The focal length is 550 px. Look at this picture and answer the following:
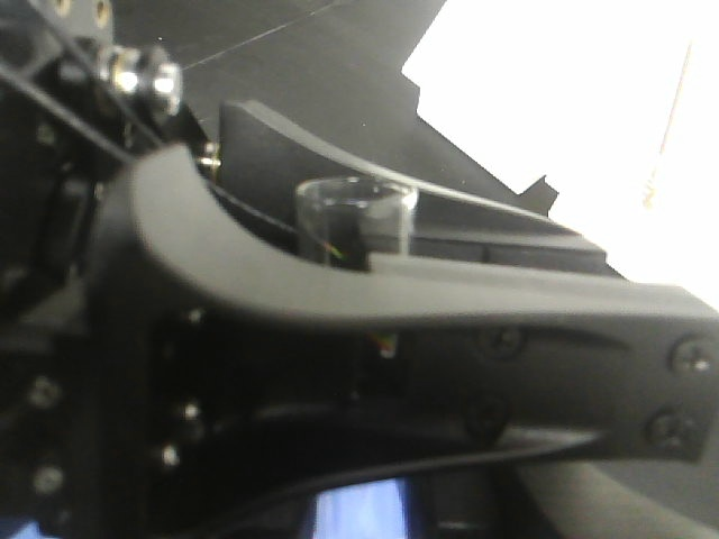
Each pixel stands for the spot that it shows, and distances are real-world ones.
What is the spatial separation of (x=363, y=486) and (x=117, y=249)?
4.5cm

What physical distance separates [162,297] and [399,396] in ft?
0.10

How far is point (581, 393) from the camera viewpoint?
6.7 centimetres

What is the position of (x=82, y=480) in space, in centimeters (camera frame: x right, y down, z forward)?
(-3.3, 2.7, 6.8)

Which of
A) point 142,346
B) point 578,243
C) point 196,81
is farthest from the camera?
point 196,81

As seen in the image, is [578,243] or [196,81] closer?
[578,243]

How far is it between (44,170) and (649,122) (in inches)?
18.05

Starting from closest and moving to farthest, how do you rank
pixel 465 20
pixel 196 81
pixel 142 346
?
pixel 142 346 < pixel 465 20 < pixel 196 81

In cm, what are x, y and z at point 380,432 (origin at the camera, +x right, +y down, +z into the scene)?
(0.2, 2.3, 7.3)

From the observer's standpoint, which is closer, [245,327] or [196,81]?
[245,327]

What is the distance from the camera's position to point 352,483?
0.250 ft

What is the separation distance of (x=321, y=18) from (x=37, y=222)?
0.58 m

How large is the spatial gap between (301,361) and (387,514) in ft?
0.14

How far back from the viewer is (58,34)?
0.10 meters

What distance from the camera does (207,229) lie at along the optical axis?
71 mm

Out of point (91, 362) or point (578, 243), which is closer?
point (91, 362)

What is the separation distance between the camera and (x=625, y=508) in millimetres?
79

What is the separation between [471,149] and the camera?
1.687ft

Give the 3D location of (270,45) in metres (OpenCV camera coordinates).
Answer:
(-0.094, -0.217, 0.581)

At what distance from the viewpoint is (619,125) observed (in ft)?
1.39

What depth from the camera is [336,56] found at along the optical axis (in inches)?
23.04

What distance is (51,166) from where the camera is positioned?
0.313ft
